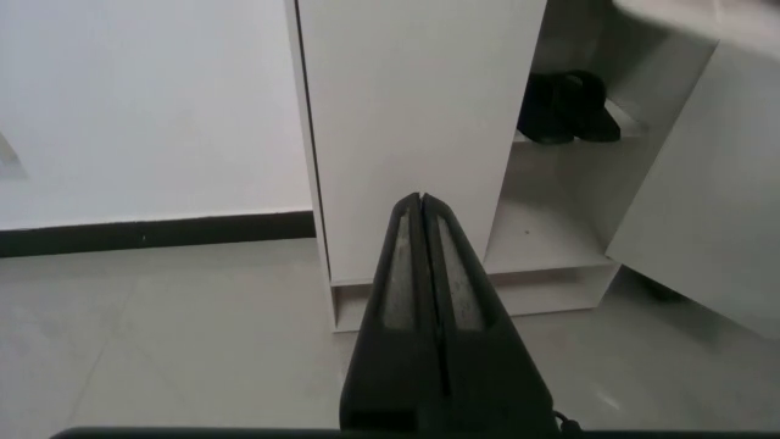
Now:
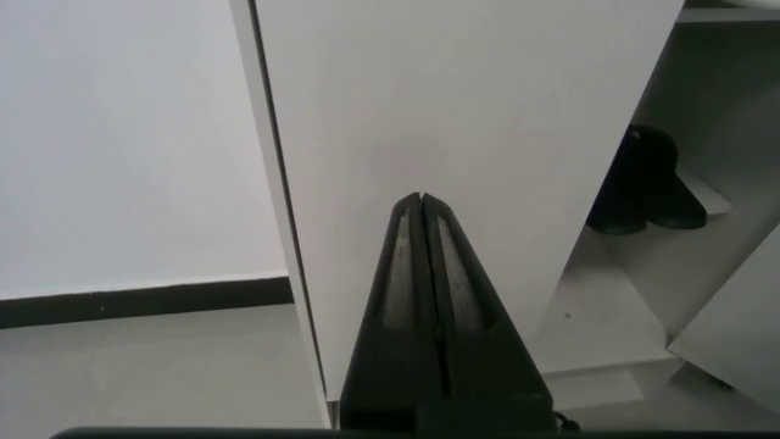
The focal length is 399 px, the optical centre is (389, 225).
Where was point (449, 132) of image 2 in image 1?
[418, 40]
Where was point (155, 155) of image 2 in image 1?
[198, 98]
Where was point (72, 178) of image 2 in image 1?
[131, 117]
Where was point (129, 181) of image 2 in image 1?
[176, 120]
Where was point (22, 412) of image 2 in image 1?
[85, 313]
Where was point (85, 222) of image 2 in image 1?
[137, 157]
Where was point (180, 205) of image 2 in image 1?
[215, 143]
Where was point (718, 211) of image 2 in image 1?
[632, 135]
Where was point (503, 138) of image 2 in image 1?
[454, 47]
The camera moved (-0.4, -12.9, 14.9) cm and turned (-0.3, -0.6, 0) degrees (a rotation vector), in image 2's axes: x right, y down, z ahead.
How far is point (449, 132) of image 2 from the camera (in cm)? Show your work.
Match in image 1: (418, 40)
Lens distortion: small
Corrected for the turn = (418, 40) rotated by (0.3, 0.6, 0) degrees = (422, 37)
Disparity in y = 37 - 132 = -95 px
Pixels from centre = 37 - 225 = -188 px
Depth = (focal length * move down - pixels from centre * move ahead) / disparity = (399 * (-12.9) - (-188) * 14.9) / (-95) = (-5147.1 - (-2801.2)) / (-95) = -2345.9 / (-95) = 24.7 cm
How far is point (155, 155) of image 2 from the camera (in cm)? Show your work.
Match in image 1: (198, 98)
Lens distortion: small
Corrected for the turn = (198, 98) rotated by (0.3, 0.6, 0) degrees = (203, 96)
Disparity in y = 96 - 155 = -59 px
Pixels from centre = 96 - 225 = -129 px
Depth = (focal length * move down - pixels from centre * move ahead) / disparity = (399 * (-12.9) - (-129) * 14.9) / (-59) = (-5147.1 - (-1922.1)) / (-59) = -3225 / (-59) = 54.7 cm
